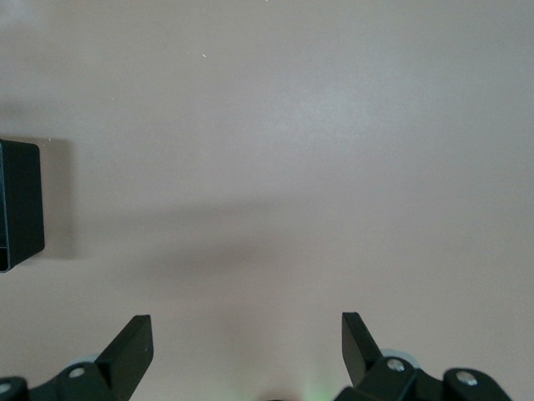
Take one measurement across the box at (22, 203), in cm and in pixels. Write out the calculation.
Actual size ~ 22.2 cm
Edge pixels: (22, 142), (22, 261)
Apparent size = 261 - 142 = 119 px
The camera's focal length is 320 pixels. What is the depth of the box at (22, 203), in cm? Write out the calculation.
Distance from the camera = focal length * actual size / apparent size = 320 * 22.2 / 119 = 59.7 cm
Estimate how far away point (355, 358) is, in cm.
12.8
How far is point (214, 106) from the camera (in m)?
0.619
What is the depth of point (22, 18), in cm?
60.9
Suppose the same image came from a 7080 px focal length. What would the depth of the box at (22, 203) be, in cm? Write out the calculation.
Distance from the camera = focal length * actual size / apparent size = 7080 * 22.2 / 119 = 1320.8 cm
